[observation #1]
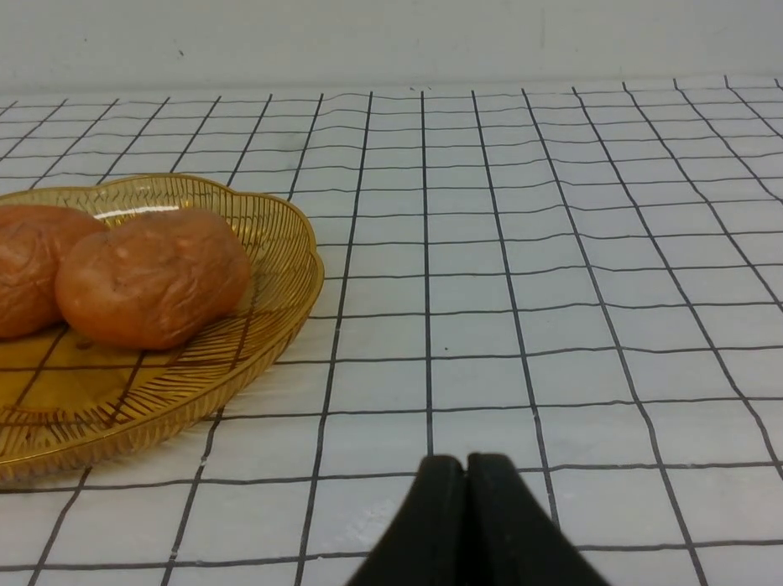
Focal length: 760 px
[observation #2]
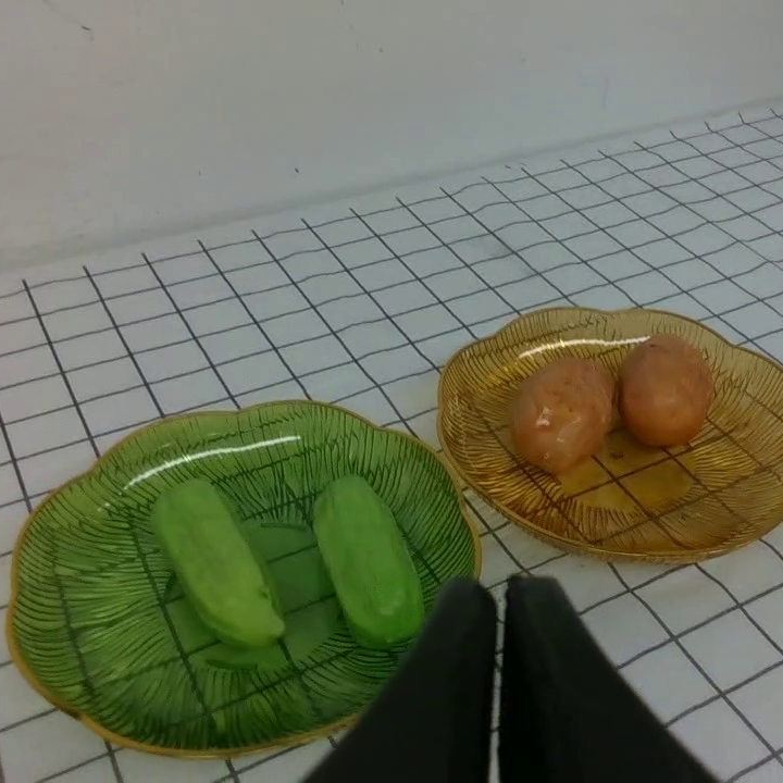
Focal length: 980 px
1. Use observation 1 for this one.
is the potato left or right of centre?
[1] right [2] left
2
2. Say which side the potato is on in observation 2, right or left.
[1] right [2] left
1
